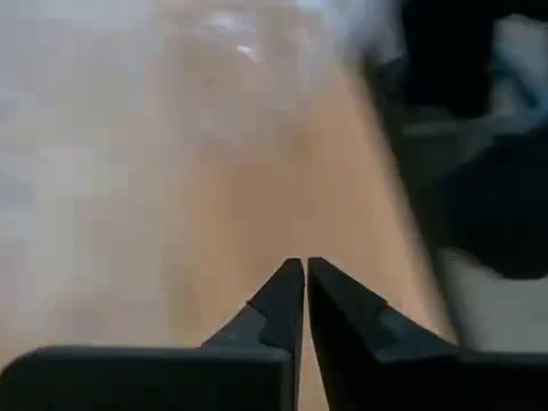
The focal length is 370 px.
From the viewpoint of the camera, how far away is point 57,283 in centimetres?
16.8

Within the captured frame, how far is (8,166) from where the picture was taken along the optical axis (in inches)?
6.62

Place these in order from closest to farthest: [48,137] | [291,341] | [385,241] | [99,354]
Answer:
[99,354] → [291,341] → [48,137] → [385,241]

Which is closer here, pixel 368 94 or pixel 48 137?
pixel 48 137

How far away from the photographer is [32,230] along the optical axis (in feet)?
0.550

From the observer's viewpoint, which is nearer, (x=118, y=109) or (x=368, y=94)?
(x=118, y=109)

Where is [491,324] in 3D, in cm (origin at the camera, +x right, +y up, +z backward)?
(13.4, -7.4, -23.2)

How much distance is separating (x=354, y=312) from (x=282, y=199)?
135mm

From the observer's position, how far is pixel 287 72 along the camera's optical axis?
212mm

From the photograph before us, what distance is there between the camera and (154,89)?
0.191m

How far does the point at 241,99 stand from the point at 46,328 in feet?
0.488

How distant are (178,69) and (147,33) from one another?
2.4 cm

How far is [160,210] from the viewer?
0.184m

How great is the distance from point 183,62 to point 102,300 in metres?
0.129

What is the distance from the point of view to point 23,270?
0.165 m

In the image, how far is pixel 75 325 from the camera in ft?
0.550

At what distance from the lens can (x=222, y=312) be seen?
186 mm

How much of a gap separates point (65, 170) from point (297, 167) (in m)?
0.118

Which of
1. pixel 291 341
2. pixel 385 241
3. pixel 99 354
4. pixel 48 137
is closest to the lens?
pixel 99 354

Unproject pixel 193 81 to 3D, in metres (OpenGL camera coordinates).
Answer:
(-0.043, 0.066, -0.197)

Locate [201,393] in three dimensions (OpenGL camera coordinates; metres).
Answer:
(-0.007, -0.019, -0.037)

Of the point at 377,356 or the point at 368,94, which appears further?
the point at 368,94

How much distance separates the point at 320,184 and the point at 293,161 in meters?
0.020
